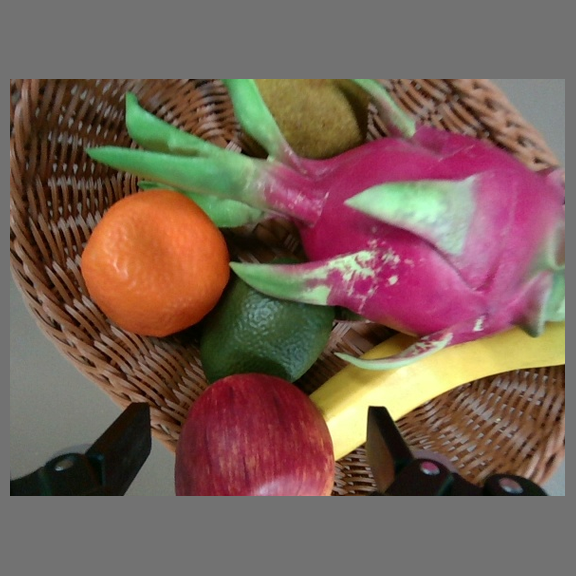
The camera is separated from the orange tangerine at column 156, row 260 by 154 mm.
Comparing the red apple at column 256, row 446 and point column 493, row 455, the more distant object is point column 493, row 455.
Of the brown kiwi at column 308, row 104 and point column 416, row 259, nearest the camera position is point column 416, row 259.
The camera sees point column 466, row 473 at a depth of 233 mm.
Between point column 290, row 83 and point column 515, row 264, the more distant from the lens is point column 290, row 83.
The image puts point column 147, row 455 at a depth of 147 mm.
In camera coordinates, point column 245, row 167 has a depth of 157 mm.
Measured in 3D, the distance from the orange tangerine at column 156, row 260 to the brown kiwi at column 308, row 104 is 102 mm.
